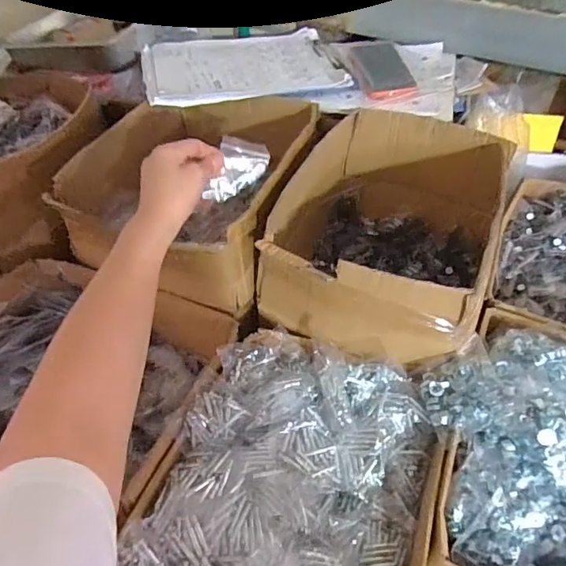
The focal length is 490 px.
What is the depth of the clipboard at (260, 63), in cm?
78.6
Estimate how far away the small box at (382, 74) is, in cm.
76.2
